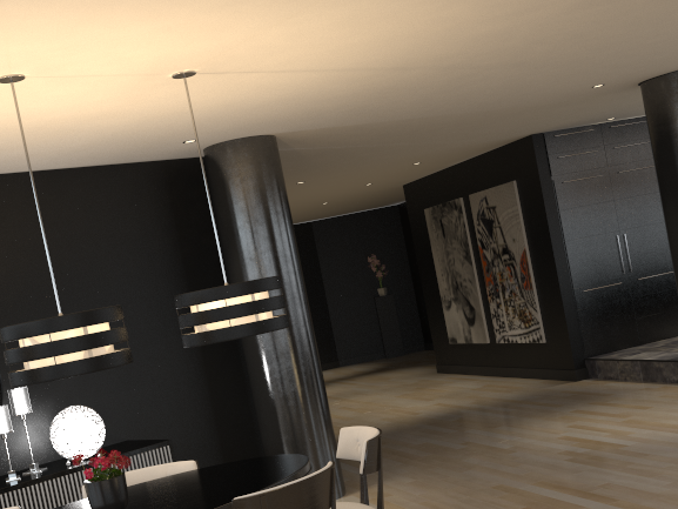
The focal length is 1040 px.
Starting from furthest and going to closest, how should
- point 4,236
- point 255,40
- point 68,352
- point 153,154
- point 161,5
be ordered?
point 153,154
point 4,236
point 255,40
point 68,352
point 161,5

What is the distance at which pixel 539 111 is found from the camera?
31.1ft

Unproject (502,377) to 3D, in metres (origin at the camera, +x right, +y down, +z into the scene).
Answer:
(2.04, 1.54, 12.87)

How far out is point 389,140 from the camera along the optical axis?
9450 mm

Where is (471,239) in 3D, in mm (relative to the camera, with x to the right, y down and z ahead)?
(1671, -186, 13127)

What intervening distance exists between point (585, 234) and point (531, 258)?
2.22 feet

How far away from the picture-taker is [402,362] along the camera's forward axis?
57.6 feet

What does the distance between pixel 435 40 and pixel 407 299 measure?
45.1 ft

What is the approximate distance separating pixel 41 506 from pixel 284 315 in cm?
228

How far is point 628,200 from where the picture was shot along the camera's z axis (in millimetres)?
11658

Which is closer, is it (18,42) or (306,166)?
(18,42)

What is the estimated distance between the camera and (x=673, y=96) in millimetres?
8656

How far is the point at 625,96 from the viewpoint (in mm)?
9716

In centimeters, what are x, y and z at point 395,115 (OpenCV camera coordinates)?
(43, -105, 800)

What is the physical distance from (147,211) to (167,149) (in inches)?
21.2

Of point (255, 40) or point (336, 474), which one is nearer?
point (255, 40)

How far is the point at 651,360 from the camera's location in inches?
401

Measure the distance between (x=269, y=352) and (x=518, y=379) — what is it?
5.65m

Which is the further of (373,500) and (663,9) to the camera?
(373,500)

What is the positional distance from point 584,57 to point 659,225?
521 cm

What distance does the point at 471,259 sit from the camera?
1314 cm

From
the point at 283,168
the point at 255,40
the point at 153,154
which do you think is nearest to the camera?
the point at 255,40

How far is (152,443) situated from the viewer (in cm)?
683
